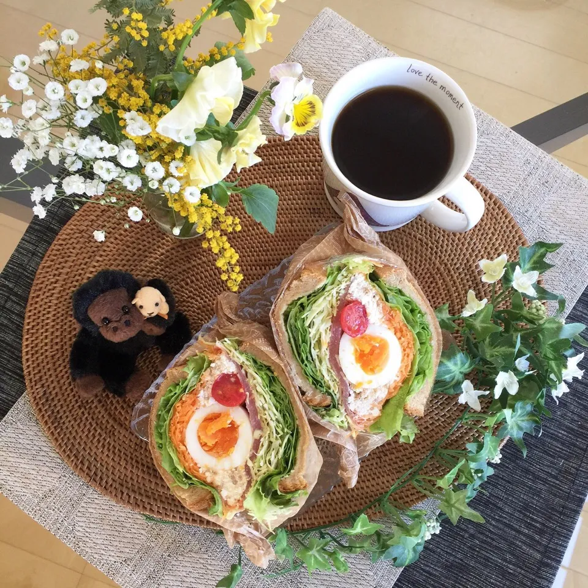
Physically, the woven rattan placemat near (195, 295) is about 35 centimetres in length.
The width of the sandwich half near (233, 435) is 10 centimetres.
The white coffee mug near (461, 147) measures 10 centimetres across.
